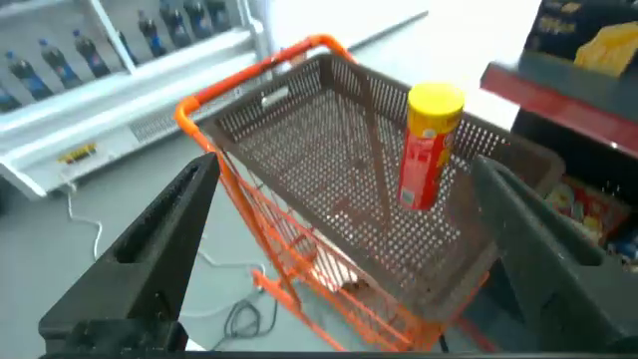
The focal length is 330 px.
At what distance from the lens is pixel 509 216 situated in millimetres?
103

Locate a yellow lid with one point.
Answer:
(436, 98)
